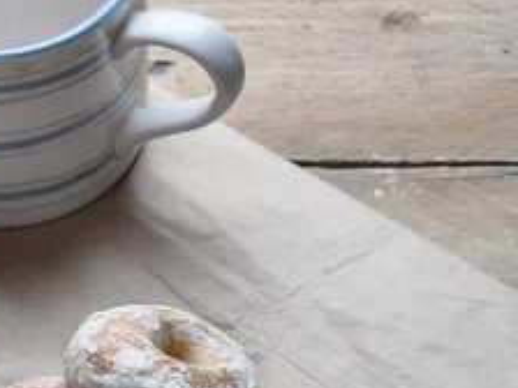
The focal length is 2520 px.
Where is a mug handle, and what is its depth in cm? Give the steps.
Position in the image: (193, 47)
Edges: (126, 155), (202, 15)
Size in pixels = sqrt((202 - 126)^2 + (155 - 15)^2) = 159 px
Actual size ≈ 4.3 cm
Distance = focal length * actual size / size in pixels = 2520 * 4.3 / 159 = 68.2 cm
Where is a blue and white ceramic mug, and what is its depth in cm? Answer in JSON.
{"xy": [28, 88], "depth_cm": 66.8}
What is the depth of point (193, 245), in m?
0.706
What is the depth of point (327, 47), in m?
0.761
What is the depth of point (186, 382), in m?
0.640
